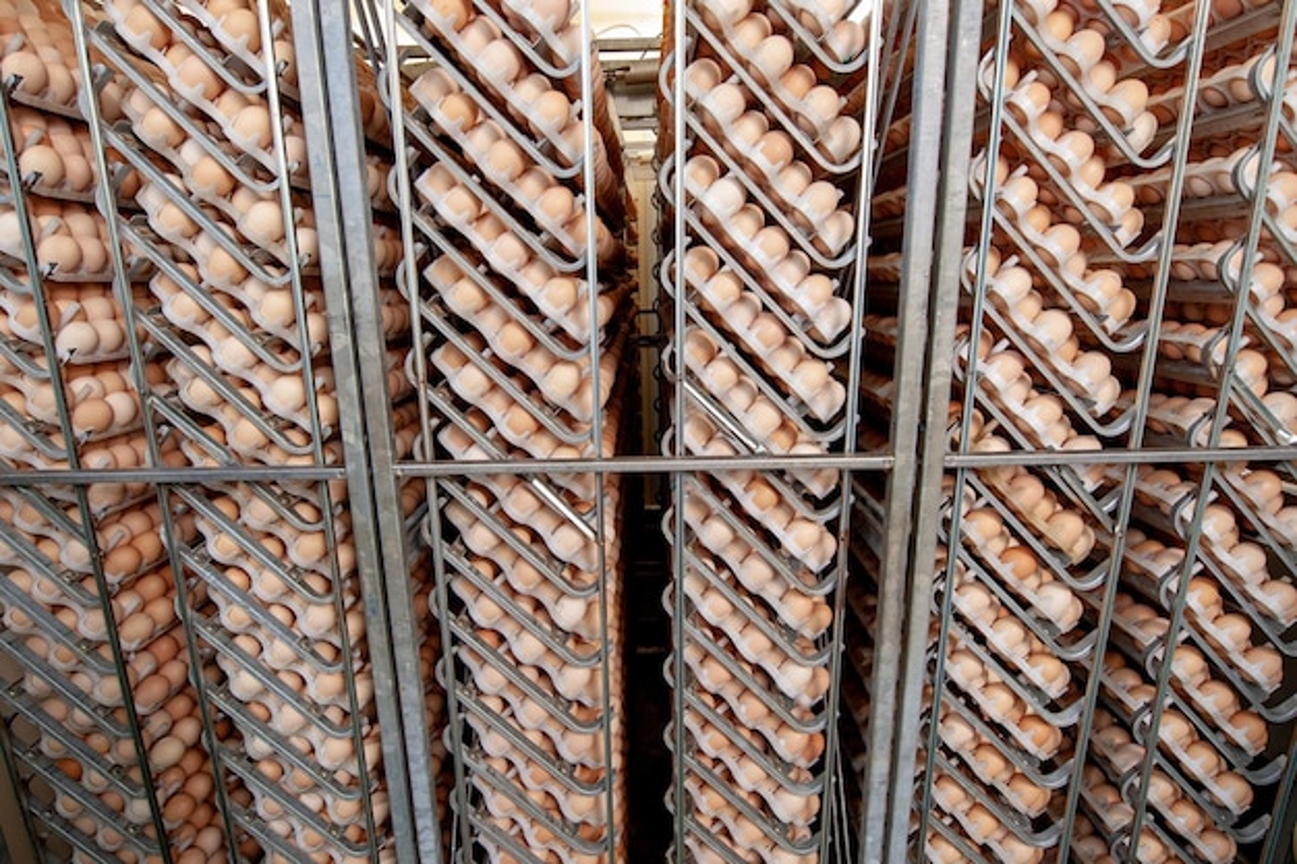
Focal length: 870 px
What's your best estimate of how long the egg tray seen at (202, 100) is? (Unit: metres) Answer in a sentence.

The span of the egg tray seen at (202, 100) along its longest direction is 0.290 metres.

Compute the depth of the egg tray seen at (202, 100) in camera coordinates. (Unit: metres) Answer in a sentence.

Judging by eye, the egg tray seen at (202, 100) is 0.994 metres from the camera.

